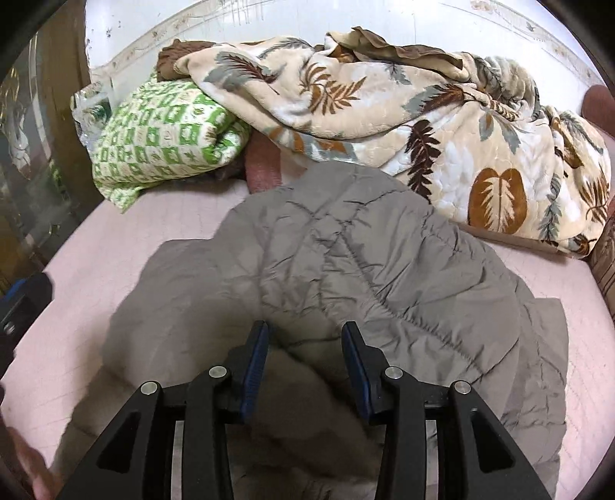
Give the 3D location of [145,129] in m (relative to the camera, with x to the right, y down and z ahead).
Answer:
(-0.298, -0.256, 0.315)

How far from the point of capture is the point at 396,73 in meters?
0.286

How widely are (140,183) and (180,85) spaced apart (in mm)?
252

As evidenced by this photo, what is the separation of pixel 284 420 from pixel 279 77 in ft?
1.457

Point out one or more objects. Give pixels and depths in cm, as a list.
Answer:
- leaf-print blanket [423,115]: 27.6 cm

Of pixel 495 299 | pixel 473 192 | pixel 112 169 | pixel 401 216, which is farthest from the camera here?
pixel 112 169

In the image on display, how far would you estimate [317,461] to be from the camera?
9.6 centimetres

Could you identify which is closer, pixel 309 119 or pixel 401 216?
pixel 401 216

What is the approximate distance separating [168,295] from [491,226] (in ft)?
1.482

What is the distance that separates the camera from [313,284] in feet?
0.501

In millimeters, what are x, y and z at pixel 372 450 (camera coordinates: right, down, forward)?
(37, 100, 95)

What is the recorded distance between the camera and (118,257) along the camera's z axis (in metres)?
0.340

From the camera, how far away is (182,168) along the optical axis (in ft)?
1.184

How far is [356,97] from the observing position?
31.6cm

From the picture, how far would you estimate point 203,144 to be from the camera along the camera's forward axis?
0.304 m

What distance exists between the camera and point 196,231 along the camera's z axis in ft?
1.234

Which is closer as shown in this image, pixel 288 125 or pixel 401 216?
pixel 401 216

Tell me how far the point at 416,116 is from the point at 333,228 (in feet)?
0.890
